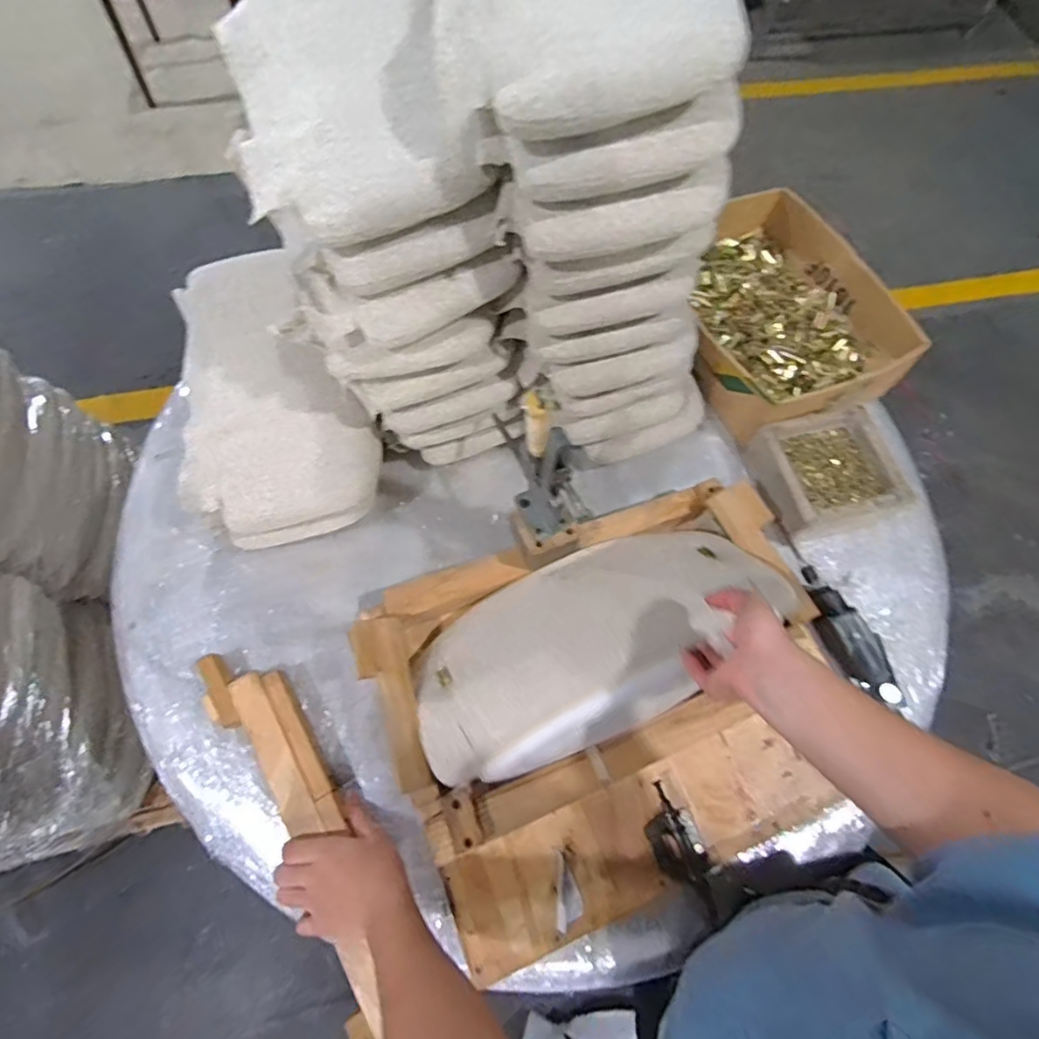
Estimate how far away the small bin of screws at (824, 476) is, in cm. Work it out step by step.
Opposite edges: (761, 487), (906, 447)
True size ~ 21.6 cm
Apparent size = sqrt((906 - 761)**2 + (487 - 447)**2) = 150 px
Focal length ~ 580 px
Distance from the camera = focal length * true size / apparent size = 580 * 21.6 / 150 = 83.5 cm
